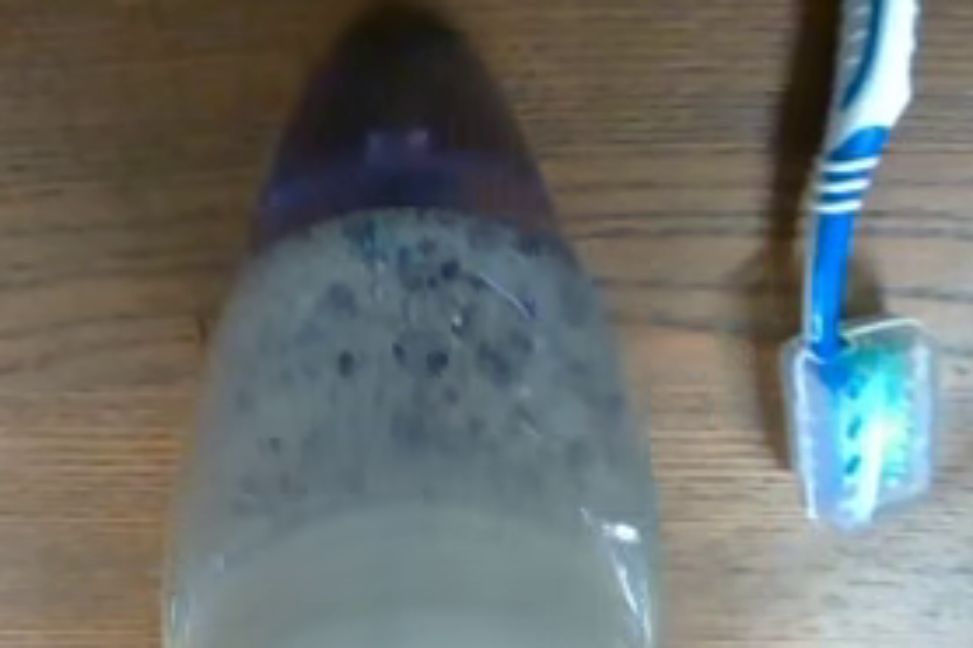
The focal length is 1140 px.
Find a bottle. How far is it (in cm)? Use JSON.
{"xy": [404, 523], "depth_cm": 8.6}
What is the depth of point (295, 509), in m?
0.089
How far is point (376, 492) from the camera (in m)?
0.088
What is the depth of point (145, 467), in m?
0.216
